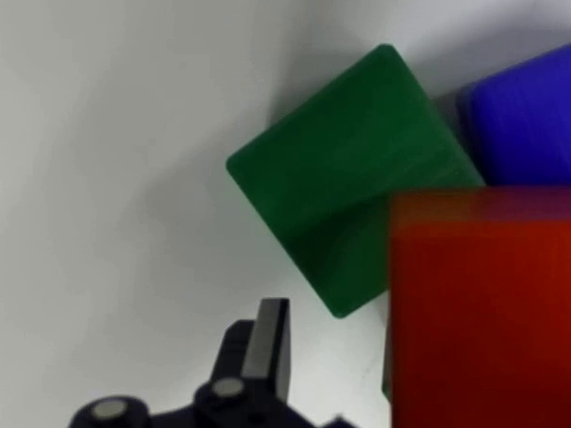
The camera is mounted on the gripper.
Q: What is the distance between the red block at (546,331) and the green block at (346,168), measured point to point?
A: Measured in 3D, the distance from the red block at (546,331) to the green block at (346,168) is 6.5 cm.
Q: What is the distance between point (444,199) and point (155,143), measured point to point?
A: Measured in 3D, the distance from point (444,199) to point (155,143) is 11.2 cm.
Q: What is the distance between point (494,269) and point (127,341), measured point to point?
A: Measured in 3D, the distance from point (494,269) to point (127,341) is 15.7 cm.
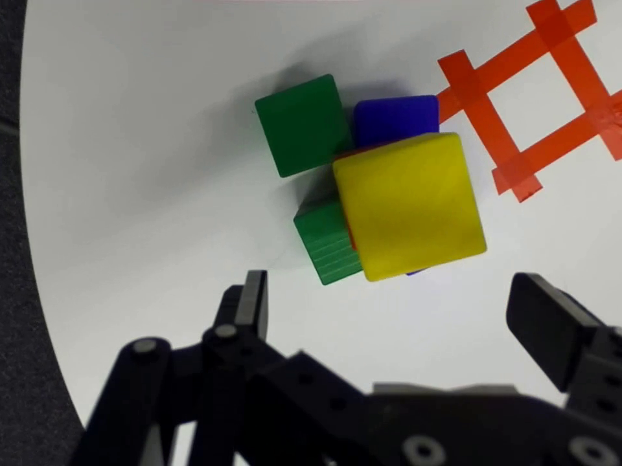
Q: What is the distance between the yellow cube at (410,208) and the red tape square at (514,97), measured point to point?
A: Measured in 3D, the distance from the yellow cube at (410,208) to the red tape square at (514,97) is 18.4 cm.
Q: What is the distance between point (210,81) and point (4,194), measured point to point?
A: Measured in 3D, the distance from point (210,81) to point (4,194) is 105.0 cm.
Q: What is the distance between point (32,331) and point (437,276), measured point to point?
A: Measured in 3D, the distance from point (32,331) to point (437,276) is 121.8 cm.
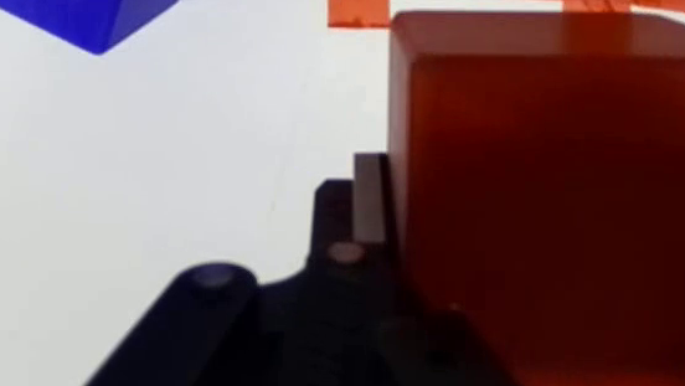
Q: What is the distance between the red cube at (588,188) and point (175,145), measured point to point?
A: Measured in 3D, the distance from the red cube at (588,188) to point (175,145) is 18.6 cm.
Q: What is the distance between point (73,335) and point (659,256), measured point to point?
A: Measured in 3D, the distance from point (73,335) to point (659,256) is 26.0 cm.
Q: What is the distance between point (231,176) and point (482,31), measured point to point?
A: Measured in 3D, the distance from point (231,176) to point (482,31) is 16.1 cm.
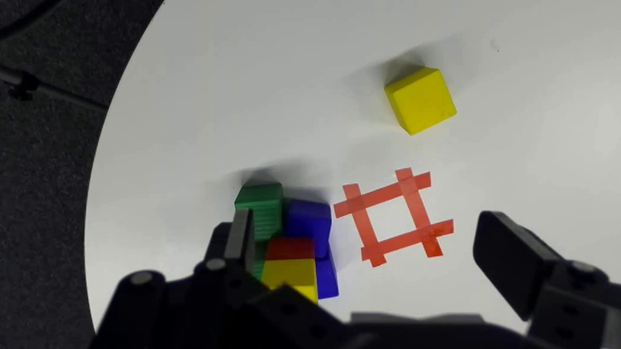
Q: What is the distance between the yellow block at (422,101) and point (577,96), measured point to point?
A: Measured in 3D, the distance from the yellow block at (422,101) to point (577,96) is 18.3 cm.
Q: What is the distance between point (101,71) and point (191,107), measured point to point?
A: Measured in 3D, the distance from point (101,71) to point (191,107) is 88.1 cm.
Q: What is the distance between point (320,97) and point (392,19), measured point to point?
A: Measured in 3D, the distance from point (320,97) to point (392,19) is 11.0 cm.
